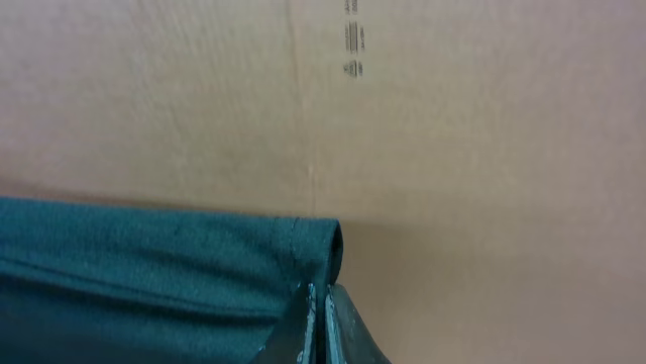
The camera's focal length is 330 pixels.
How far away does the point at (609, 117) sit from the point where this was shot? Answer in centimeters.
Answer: ~24.2 centimeters
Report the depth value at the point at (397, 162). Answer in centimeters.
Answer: ~30.6 centimeters
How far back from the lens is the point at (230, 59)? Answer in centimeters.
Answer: ~27.7 centimeters
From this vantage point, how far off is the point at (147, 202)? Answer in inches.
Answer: ~16.2 inches
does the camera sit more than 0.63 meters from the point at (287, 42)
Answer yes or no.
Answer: No
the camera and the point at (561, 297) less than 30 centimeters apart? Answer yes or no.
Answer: No
